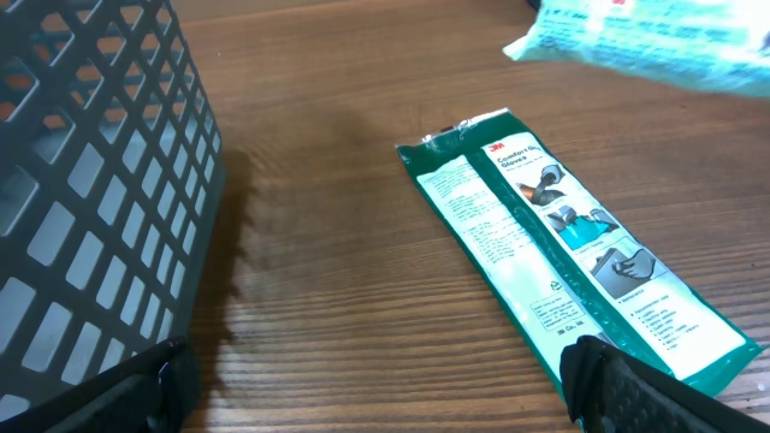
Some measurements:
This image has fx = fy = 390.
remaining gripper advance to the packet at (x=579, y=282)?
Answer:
~172 millimeters
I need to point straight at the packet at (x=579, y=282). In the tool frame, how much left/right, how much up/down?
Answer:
right 146 millimeters, down 101 millimeters
